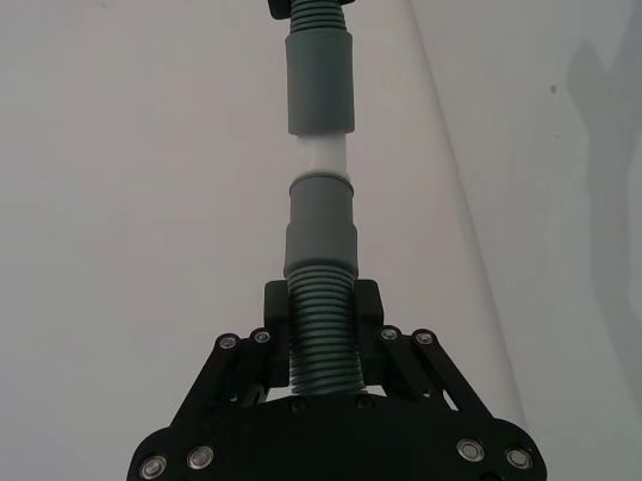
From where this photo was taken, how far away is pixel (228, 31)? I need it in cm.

It's roughly 53.0 cm from the lens.

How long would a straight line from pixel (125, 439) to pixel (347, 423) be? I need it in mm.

I'd say 380 mm.

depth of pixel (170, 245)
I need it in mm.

Close to 458 mm.

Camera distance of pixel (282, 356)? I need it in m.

Close to 0.143 m.

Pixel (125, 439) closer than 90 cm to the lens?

yep

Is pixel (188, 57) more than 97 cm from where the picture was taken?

nope

